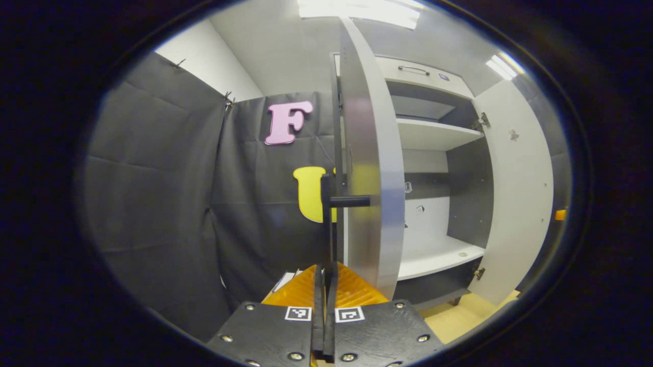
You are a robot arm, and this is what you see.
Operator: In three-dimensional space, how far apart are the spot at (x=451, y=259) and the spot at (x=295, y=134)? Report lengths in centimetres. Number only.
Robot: 102.5
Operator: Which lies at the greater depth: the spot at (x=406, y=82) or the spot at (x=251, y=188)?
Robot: spot at (x=251, y=188)
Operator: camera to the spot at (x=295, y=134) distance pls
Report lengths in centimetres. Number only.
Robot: 91.9
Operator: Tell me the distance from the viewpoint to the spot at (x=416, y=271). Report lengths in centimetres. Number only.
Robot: 36.7
